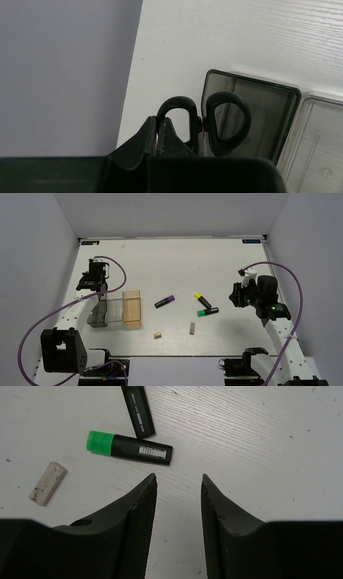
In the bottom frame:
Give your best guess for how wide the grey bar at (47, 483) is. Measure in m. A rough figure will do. 0.02m.
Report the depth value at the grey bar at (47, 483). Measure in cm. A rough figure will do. 30cm.
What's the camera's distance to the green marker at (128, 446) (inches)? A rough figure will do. 11in.
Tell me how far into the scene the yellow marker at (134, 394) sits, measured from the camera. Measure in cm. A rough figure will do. 29cm.
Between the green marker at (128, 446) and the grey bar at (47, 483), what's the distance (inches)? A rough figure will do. 4in.
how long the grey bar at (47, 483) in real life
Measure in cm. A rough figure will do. 6cm.
